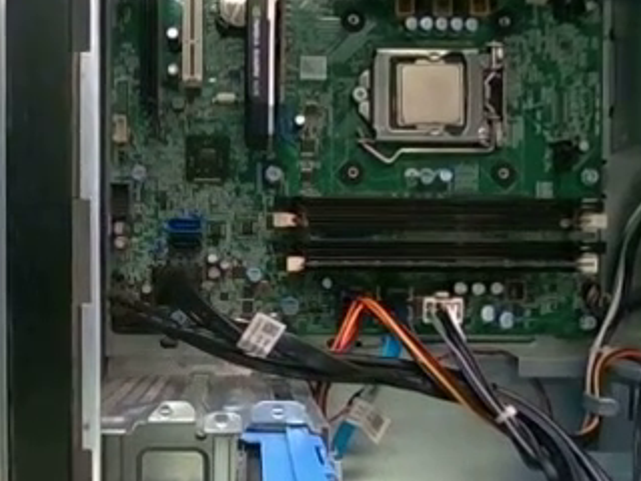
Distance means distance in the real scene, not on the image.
Input: From the spot at pixel 367,379, how far is the spot at pixel 423,391?
Output: 2.7 cm
Input: Looking at this photo, what's the depth of the spot at pixel 423,391?
Output: 34.6 cm
Input: Who is nearer to the camera, the spot at pixel 487,103 or the spot at pixel 41,295?
Output: The spot at pixel 41,295
Input: The spot at pixel 289,129 is how far from the camera?
Output: 39.4 cm
Input: What distance is there between the spot at pixel 289,129 and the spot at pixel 281,435?
Output: 20.3 cm
Input: As seen in the photo, which lies farther from the camera: the spot at pixel 281,435 or the spot at pixel 367,379?
Output: The spot at pixel 367,379
Input: Compute the norm of the vector from the spot at pixel 227,239 to the spot at pixel 41,295.
Output: 16.5 cm
Input: How far is the spot at pixel 227,239 from where the picture was taken?
Output: 38.8 cm
